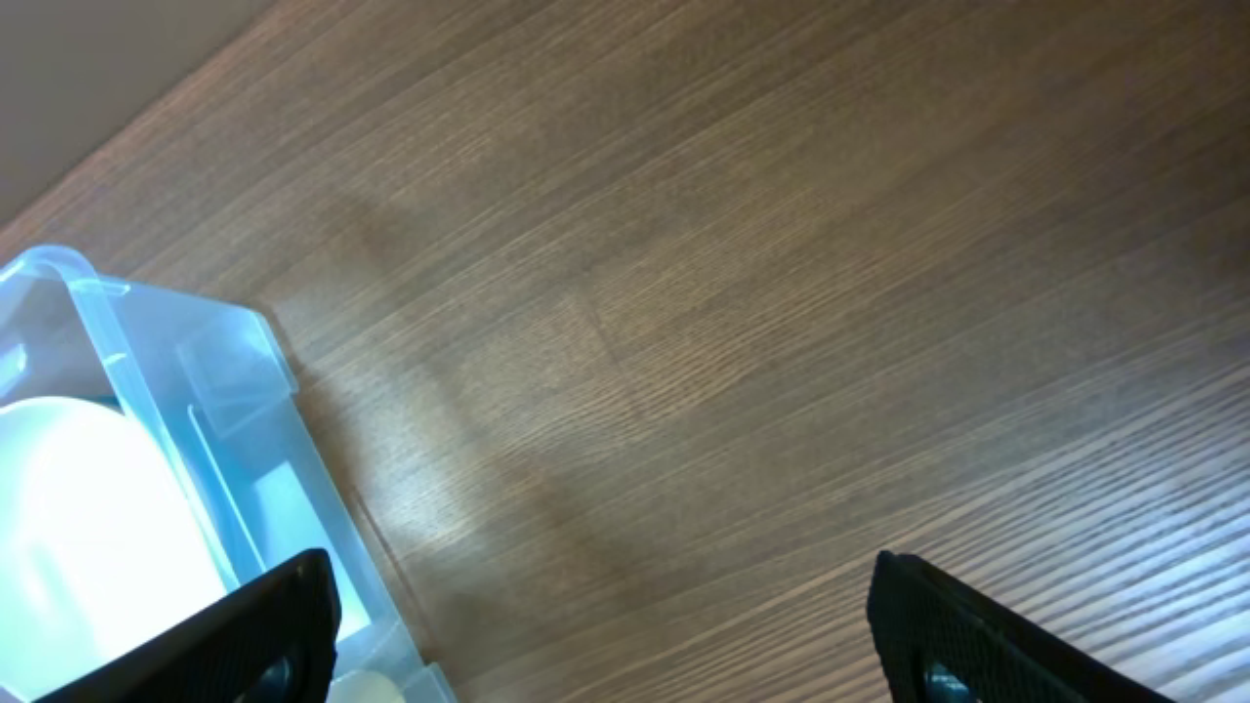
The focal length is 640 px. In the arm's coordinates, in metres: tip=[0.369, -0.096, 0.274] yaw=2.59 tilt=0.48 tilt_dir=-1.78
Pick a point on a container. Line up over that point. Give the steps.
Container: pixel (166, 354)
Spot straight below the gripper: (704, 418)
Gap right in the image ≈ -0.277 m
Gap up in the image ≈ 0.035 m
Image right, in the arm's axes = (cos(yaw), sin(yaw)) = (cos(2.59), sin(2.59)) = (-0.852, 0.524)
Image up, in the arm's axes = (-sin(yaw), cos(yaw)) = (-0.524, -0.852)
Move = gap right × image right + gap up × image up = -0.277 × (-0.852, 0.524) + 0.035 × (-0.524, -0.852) = (0.218, -0.175) m
Goal = tip + move = (0.369, -0.096) + (0.218, -0.175) = (0.587, -0.271) m
Length of the move = √(0.218² + (-0.175)²) = 0.280 m
Lined up before moving (within 0.02 m)? 0.280 ≥ 0.02, so no
